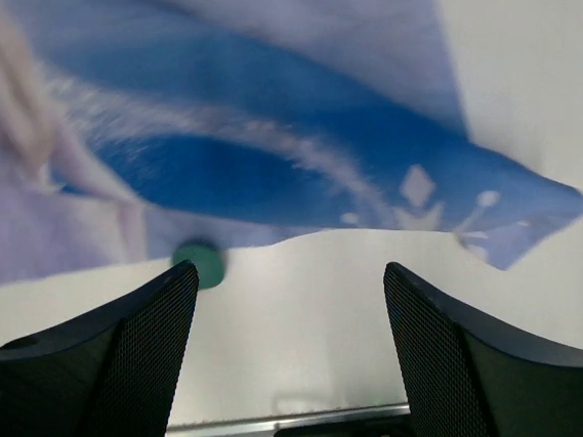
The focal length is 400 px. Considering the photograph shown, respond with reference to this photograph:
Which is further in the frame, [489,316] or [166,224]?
[166,224]

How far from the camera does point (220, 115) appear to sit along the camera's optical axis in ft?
0.753

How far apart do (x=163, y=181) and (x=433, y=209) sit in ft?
0.539

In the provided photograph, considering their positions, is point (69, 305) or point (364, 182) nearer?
point (364, 182)

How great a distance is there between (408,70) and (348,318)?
0.193m

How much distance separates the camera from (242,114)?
0.230 metres

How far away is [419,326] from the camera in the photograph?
10.6cm

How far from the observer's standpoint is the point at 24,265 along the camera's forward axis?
0.304 m

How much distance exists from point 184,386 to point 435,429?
0.295m

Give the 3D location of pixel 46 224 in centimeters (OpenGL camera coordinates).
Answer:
(-18.0, -0.4, -29.4)

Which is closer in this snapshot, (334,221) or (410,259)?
(334,221)

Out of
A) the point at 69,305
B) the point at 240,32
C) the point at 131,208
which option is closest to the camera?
the point at 240,32

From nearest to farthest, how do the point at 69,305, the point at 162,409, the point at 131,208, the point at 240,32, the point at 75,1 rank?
the point at 162,409
the point at 75,1
the point at 240,32
the point at 131,208
the point at 69,305

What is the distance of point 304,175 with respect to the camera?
0.238 metres

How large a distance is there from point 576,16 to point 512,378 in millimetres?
297

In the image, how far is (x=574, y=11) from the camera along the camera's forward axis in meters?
0.259

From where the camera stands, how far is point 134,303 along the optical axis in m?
0.099

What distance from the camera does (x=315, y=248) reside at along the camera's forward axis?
1.000ft

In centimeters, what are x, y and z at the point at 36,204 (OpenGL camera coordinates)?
(-18.3, 1.0, -28.8)

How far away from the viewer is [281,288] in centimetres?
31.5

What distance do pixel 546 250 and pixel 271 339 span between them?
0.230 meters

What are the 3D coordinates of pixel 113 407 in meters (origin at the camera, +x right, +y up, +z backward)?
(-0.036, -0.038, -0.081)

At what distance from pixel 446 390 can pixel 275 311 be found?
9.51 inches
